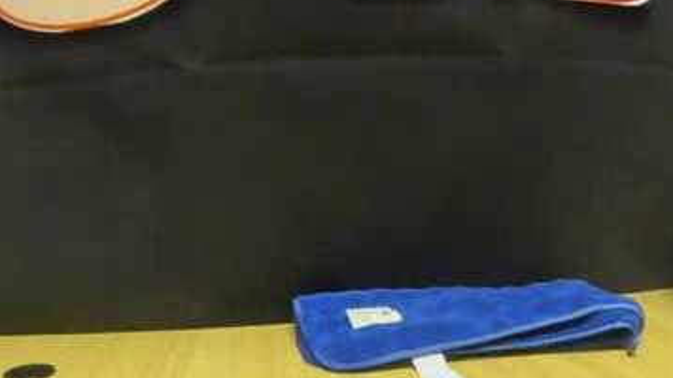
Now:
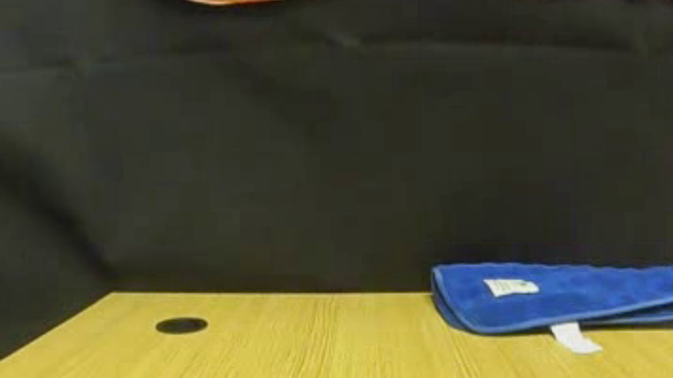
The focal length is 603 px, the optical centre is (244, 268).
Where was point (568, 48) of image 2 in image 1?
[428, 56]
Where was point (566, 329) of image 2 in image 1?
[429, 362]
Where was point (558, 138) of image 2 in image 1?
[422, 154]
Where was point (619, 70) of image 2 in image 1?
[487, 77]
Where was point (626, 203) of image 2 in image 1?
[502, 218]
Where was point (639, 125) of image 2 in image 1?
[512, 135]
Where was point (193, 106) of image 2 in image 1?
[31, 141]
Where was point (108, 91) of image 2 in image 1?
out of view
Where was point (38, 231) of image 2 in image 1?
out of view
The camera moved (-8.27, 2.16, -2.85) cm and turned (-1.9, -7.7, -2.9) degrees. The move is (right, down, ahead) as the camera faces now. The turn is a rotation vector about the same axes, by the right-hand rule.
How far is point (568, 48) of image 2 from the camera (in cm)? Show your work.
Match in image 1: (428, 56)
Lens distortion: too large to triangulate
Depth ≈ 58.6 cm
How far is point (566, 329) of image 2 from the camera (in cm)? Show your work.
Match in image 1: (429, 362)
Lens distortion: too large to triangulate
Depth ≈ 57.7 cm
